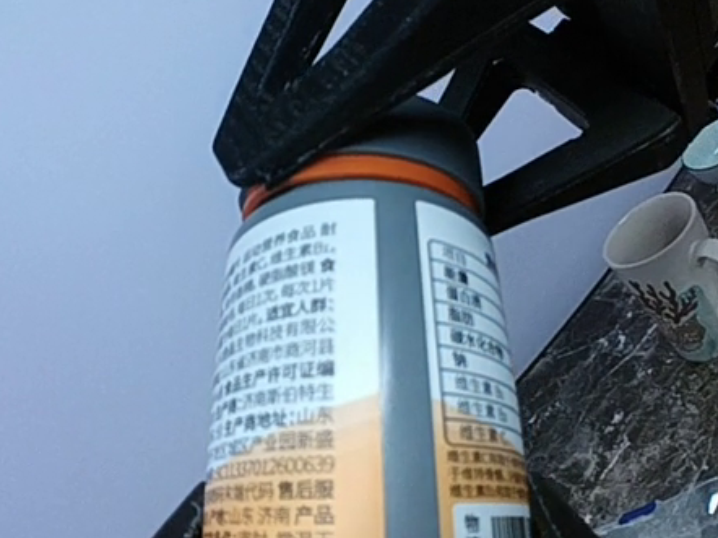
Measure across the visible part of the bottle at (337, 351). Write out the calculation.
Physical span: about 4.8 cm
Edge pixels: (218, 351), (507, 351)
Apparent span = 507 - 218 = 289 px
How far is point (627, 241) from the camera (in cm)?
46.0
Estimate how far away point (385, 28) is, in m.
0.079
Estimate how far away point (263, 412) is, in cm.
7.5
